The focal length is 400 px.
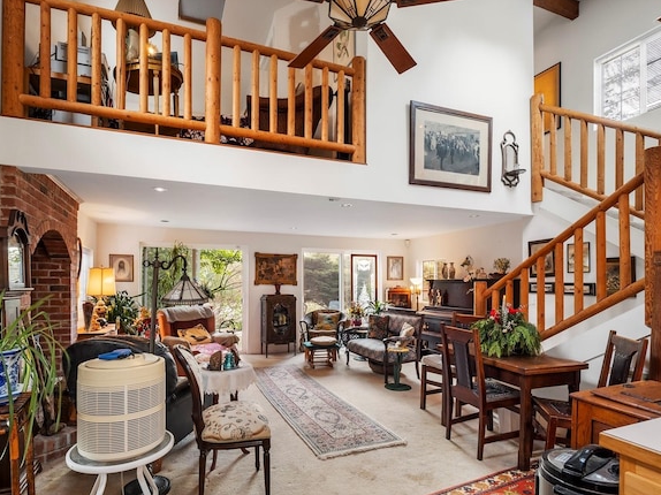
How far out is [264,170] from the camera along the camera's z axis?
3516 mm

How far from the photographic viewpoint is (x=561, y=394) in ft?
11.6

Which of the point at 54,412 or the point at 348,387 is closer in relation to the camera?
the point at 54,412

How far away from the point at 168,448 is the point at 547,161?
5.90 meters

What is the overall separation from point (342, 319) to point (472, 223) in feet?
9.69

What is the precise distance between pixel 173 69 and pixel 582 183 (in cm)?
434

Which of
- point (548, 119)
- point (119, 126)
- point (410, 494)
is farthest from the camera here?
point (548, 119)

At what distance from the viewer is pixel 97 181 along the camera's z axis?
3.29 metres

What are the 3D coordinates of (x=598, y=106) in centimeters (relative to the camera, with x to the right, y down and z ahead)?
(376, -198, 584)

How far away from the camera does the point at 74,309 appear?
420cm

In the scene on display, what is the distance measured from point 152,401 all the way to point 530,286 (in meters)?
4.40

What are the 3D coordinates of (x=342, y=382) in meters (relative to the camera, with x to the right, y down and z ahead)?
(0.16, 1.84, 5.45)

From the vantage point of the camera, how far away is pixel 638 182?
2956mm

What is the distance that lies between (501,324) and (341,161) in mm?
2022

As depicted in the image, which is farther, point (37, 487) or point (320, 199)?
point (320, 199)

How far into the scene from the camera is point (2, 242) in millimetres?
2359

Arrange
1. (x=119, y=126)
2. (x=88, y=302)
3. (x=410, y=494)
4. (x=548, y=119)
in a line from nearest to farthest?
(x=410, y=494), (x=119, y=126), (x=88, y=302), (x=548, y=119)

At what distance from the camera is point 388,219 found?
18.1 feet

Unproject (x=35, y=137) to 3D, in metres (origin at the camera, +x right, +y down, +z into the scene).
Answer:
(-2.08, -0.77, 2.81)

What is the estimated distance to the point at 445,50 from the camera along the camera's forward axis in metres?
4.51

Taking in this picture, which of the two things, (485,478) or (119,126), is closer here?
(485,478)

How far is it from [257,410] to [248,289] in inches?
190

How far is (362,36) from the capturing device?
4.09 meters
